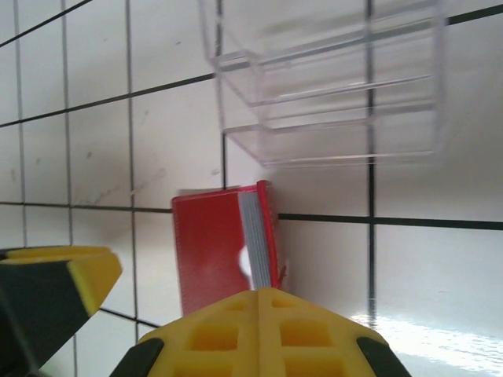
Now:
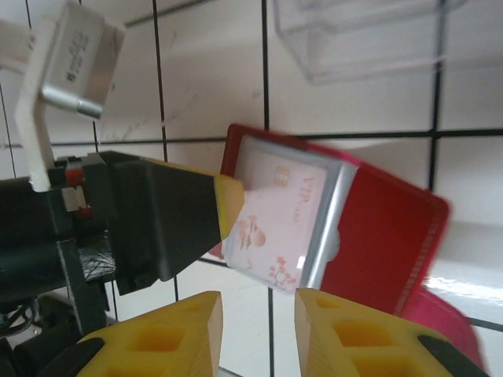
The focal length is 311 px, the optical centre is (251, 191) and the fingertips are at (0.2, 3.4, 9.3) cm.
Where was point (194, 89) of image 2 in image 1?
[161, 163]
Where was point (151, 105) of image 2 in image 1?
[122, 174]
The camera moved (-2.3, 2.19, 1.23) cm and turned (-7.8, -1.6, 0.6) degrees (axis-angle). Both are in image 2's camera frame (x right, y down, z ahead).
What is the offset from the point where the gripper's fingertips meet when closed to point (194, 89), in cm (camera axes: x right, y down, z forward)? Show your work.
In image 1: (161, 163)
Lens distortion: small
Corrected for the turn = (161, 163) rotated by (7.8, 1.6, -0.6) degrees = (168, 121)
Disparity in y = 121 - 89 = 32 px
Pixels from centre = 121 - 191 = -70 px
Depth = (focal length × move down - pixels from centre × move ahead) / disparity = (311 × 2.19 - (-70) × 1.23) / 32 = (681.09 - (-86.1)) / 32 = 767.19 / 32 = 24.0 cm
Right of the camera = (x - centre x) × depth / focal length = (194 - 251) × 24.0 / 311 = -4.4 cm
Down from the camera = (y - centre y) × depth / focal length = (89 - 191) × 24.0 / 311 = -7.9 cm
From the fingertips = (right, down, depth) - fingertips = (-4.4, -7.9, 24.0) - (0.2, 3.4, 9.3) = (-4.6, -11.3, 14.7) cm
Is that point where the fingertips would close? no
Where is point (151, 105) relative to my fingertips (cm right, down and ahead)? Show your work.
In image 1: (122, 174)
Lens distortion: small
Corrected for the turn = (122, 174) rotated by (7.8, 1.6, -0.6) degrees = (130, 133)
Disparity in y = 133 - 105 = 28 px
Pixels from centre = 133 - 191 = -58 px
Depth = (focal length × move down - pixels from centre × move ahead) / disparity = (311 × 2.19 - (-58) × 1.23) / 28 = (681.09 - (-71.34)) / 28 = 752.43 / 28 = 26.9 cm
Right of the camera = (x - centre x) × depth / focal length = (151 - 251) × 26.9 / 311 = -8.6 cm
Down from the camera = (y - centre y) × depth / focal length = (105 - 191) × 26.9 / 311 = -7.4 cm
From the fingertips = (right, down, depth) - fingertips = (-8.6, -7.4, 26.9) - (0.2, 3.4, 9.3) = (-8.8, -10.8, 17.6) cm
Is that point where the fingertips would close? no
